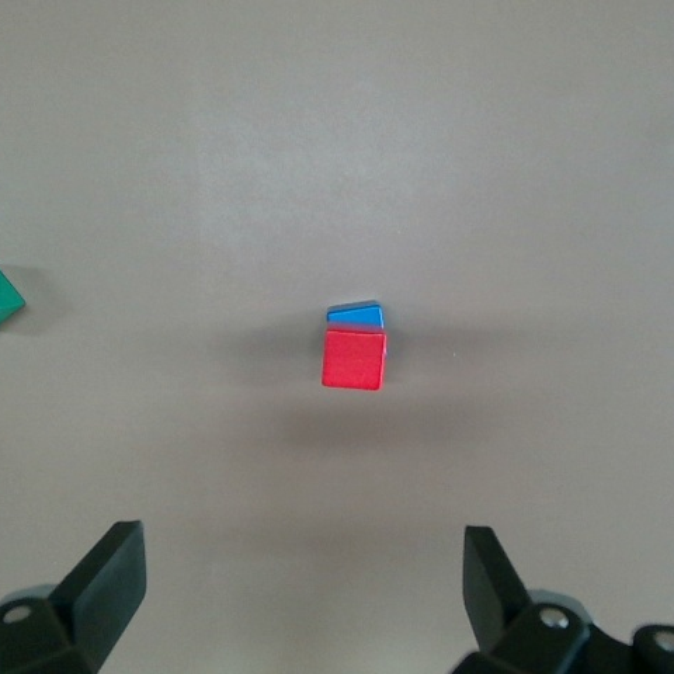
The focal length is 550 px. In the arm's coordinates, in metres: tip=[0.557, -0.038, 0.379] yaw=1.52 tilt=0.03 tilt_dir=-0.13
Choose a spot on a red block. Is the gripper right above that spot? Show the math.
Red block: pixel (355, 347)
Spot straight below the gripper: (329, 360)
Gap right in the picture ≈ 0.022 m
Gap up in the picture ≈ 0.011 m
Picture right, in the arm's axes = (cos(yaw), sin(yaw)) = (cos(1.52), sin(1.52)) = (0.051, 0.999)
Picture up, in the arm's axes = (-sin(yaw), cos(yaw)) = (-0.999, 0.051)
Move = gap right × picture right + gap up × picture up = 0.022 × (0.051, 0.999) + 0.011 × (-0.999, 0.051) = (-0.010, 0.023) m
Goal = tip + move = (0.557, -0.038) + (-0.010, 0.023) = (0.547, -0.015) m
Length of the move = √((-0.010)² + 0.023²) = 0.025 m
Lined up (within 0.02 m)? 0.025 ≥ 0.02, so no
